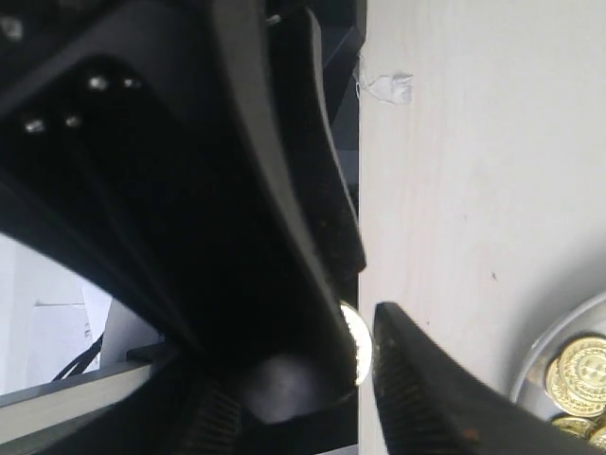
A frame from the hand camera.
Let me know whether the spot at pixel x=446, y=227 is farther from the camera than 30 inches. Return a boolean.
false
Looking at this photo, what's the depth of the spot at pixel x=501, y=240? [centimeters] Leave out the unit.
28.3
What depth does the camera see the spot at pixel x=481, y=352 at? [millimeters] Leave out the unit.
281
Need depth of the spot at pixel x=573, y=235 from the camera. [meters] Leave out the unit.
0.266
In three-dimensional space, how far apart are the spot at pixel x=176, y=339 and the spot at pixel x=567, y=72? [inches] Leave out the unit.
11.1
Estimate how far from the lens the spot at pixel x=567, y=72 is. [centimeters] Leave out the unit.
27.7
